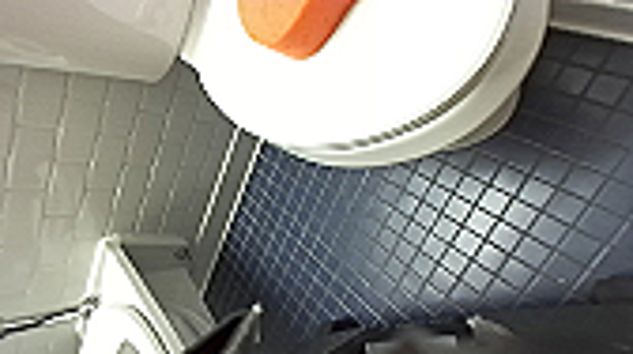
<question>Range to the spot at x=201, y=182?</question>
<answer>108.6 centimetres.</answer>
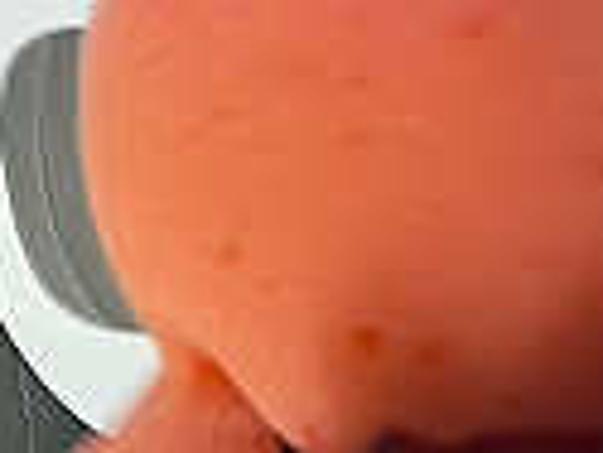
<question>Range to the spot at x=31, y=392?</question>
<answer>78.3 centimetres.</answer>
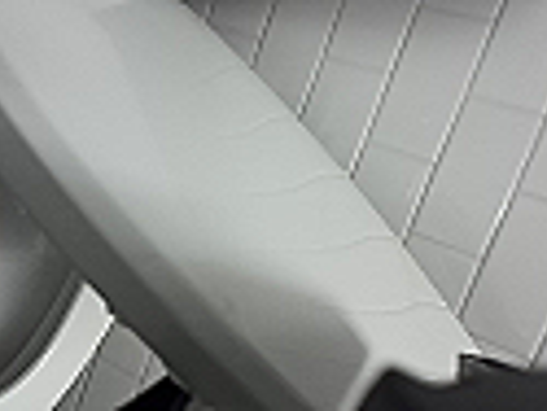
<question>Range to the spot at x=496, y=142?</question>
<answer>45.4 centimetres.</answer>
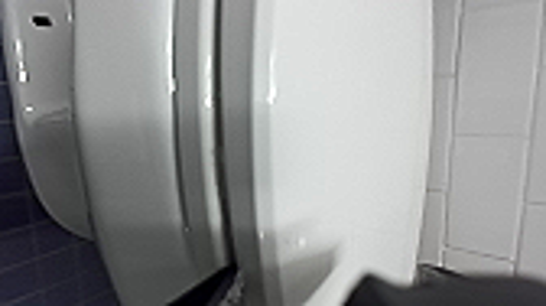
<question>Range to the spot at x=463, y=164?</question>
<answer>41.1 centimetres.</answer>
